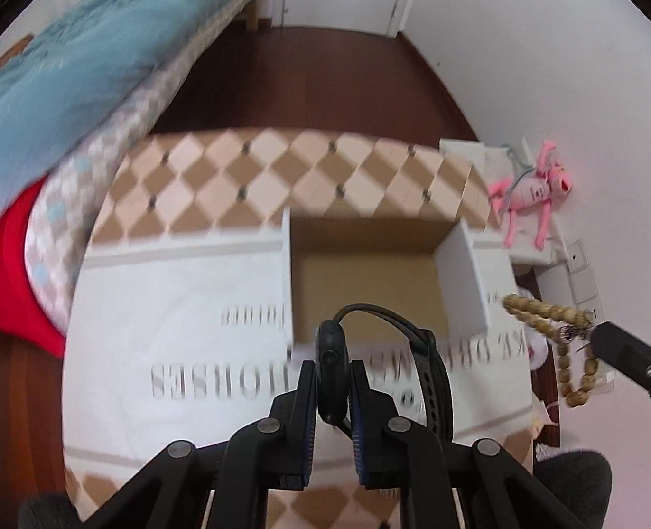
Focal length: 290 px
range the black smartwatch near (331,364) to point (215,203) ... 28.5cm.
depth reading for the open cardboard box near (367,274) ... 31.0cm.
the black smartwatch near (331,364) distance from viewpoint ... 10.6cm.
